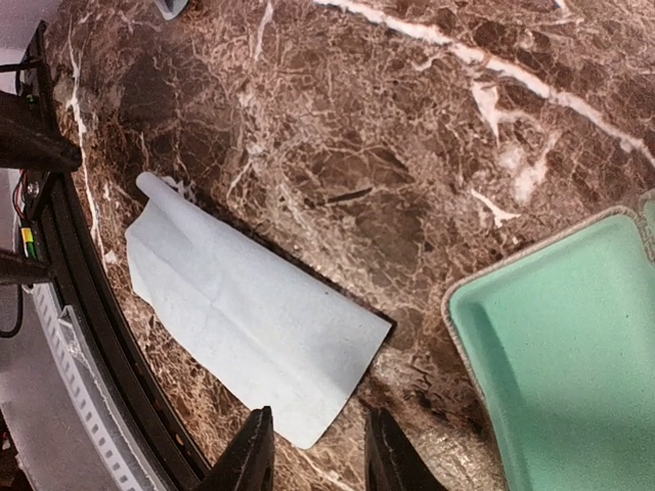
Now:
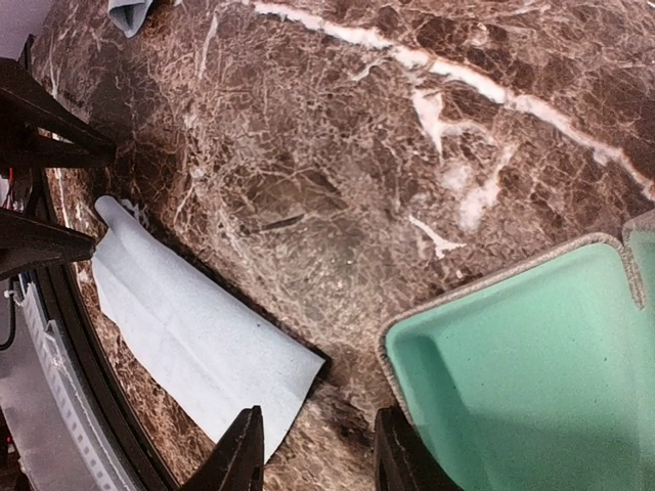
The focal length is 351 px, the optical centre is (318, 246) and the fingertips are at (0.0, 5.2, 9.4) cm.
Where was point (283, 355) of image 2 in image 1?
[351, 321]
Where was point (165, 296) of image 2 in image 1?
[220, 269]
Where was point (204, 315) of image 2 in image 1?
[268, 285]
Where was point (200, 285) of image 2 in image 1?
[262, 256]
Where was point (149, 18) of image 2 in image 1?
[192, 2]
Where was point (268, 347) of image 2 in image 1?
[336, 314]
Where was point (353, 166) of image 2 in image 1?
[419, 145]
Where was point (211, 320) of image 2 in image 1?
[276, 290]
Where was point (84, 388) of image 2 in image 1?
[104, 374]
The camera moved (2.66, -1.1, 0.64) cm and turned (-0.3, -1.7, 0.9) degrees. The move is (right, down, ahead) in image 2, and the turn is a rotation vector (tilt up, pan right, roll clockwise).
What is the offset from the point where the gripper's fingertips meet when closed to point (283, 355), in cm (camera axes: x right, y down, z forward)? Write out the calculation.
Same point in image 1: (351, 321)
Lens distortion: small
With the camera's turn undone = (351, 321) rotated by (0.3, 1.7, -0.9) degrees = (363, 319)
Shift in x = 363 - 283 = 80 px
Pixels from centre = 363 - 318 = 45 px
Depth = (focal length · move right - pixels from centre · move ahead) / shift = (351 · 2.66 - 45 · 0.64) / 80 = (933.66 - 28.8) / 80 = 904.86 / 80 = 11.3 cm
Right of the camera ≈ -1.2 cm
Down from the camera ≈ 3.7 cm
Offset = (right, down, depth) - fingertips = (-1.2, 3.7, 11.3) - (0.0, 5.2, 9.4) = (-1.2, -1.5, 1.9) cm
Is that point where the fingertips would close? no
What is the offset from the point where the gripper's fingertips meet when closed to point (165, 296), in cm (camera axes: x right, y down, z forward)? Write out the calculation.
Same point in image 1: (220, 269)
Lens distortion: too large to triangulate
Estimated depth ≈ 13.4 cm
Right of the camera ≈ -6.3 cm
Down from the camera ≈ 2.0 cm
Offset = (right, down, depth) - fingertips = (-6.3, 2.0, 13.4) - (0.0, 5.2, 9.4) = (-6.3, -3.2, 4.0) cm
Is that point where the fingertips would close? no
